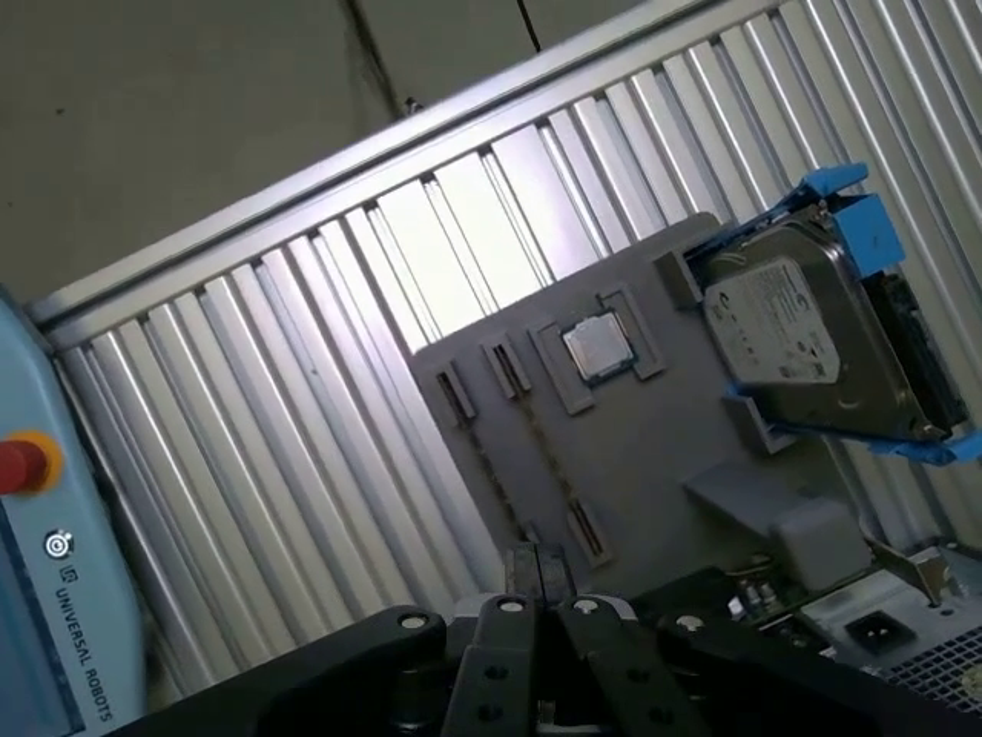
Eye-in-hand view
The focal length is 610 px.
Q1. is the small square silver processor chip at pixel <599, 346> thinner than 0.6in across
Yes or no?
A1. No.

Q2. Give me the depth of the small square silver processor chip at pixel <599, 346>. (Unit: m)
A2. 0.357

